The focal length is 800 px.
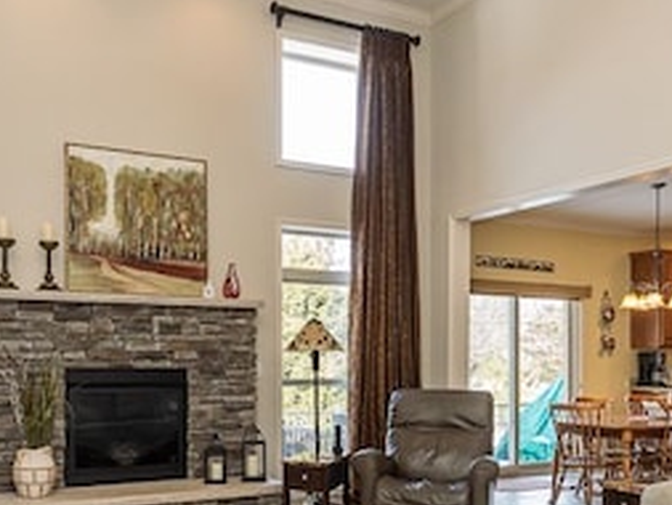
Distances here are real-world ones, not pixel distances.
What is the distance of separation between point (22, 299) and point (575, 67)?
3962 millimetres

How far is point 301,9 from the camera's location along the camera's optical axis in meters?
6.54

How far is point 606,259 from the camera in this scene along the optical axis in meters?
9.84

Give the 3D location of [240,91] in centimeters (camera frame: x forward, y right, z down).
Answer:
(619, -74, -117)

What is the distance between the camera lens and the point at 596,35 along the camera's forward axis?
220 inches

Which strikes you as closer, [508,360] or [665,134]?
[665,134]

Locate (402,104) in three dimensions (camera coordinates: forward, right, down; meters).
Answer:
(6.79, 0.52, -1.15)

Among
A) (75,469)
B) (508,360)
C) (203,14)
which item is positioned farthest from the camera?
(508,360)

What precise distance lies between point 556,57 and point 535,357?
4305mm

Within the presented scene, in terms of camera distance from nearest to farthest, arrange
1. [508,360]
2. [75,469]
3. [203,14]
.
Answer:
[75,469] < [203,14] < [508,360]

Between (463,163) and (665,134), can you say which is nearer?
(665,134)

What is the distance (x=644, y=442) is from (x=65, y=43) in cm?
587

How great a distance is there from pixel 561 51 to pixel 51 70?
11.4 ft

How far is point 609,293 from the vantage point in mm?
9774

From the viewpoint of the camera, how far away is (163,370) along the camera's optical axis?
5447 millimetres

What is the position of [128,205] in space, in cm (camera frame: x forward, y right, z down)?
(559, -146, -30)

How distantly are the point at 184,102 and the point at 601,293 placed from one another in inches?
231

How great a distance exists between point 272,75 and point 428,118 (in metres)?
1.45

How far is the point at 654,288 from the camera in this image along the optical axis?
8916 millimetres

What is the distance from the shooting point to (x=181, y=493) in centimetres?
496

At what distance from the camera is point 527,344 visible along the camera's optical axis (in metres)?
9.23

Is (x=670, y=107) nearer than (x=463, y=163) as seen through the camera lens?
Yes

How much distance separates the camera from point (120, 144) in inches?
223
